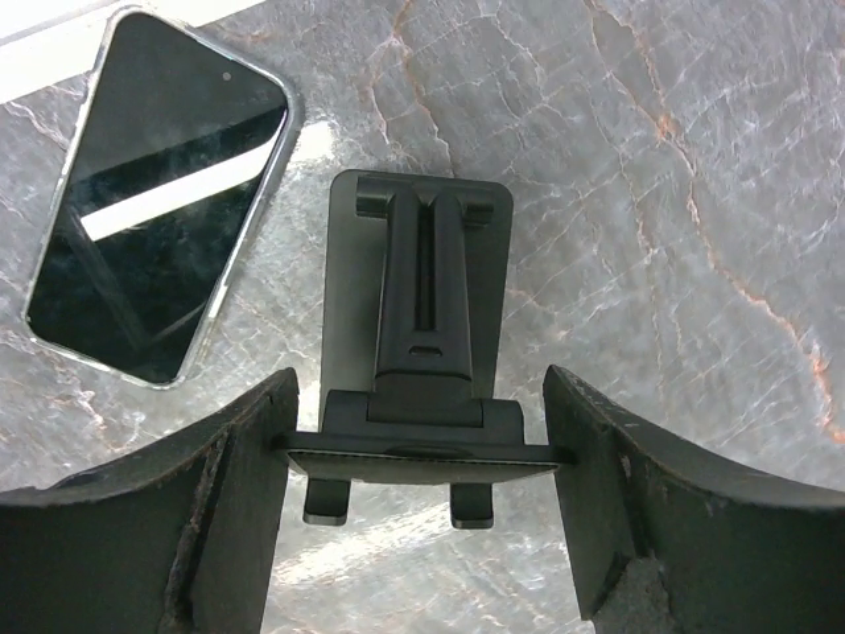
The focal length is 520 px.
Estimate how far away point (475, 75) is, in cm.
21.9
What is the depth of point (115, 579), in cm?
6.3
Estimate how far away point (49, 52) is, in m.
0.202
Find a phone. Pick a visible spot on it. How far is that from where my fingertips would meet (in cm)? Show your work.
Where the fingertips would meet: at (424, 383), depth ≈ 14.9 cm
Phone: at (186, 128), depth ≈ 20.6 cm
Ahead = object depth - fingertip depth = 20.6 - 14.9 = 5.7 cm
Right of the fingertips ≈ -9.6 cm
Down from the fingertips ≈ -9.5 cm
Distance = √(ahead² + right² + down²) = √(5.7² + (-9.6)² + (-9.5)²) = 14.7 cm
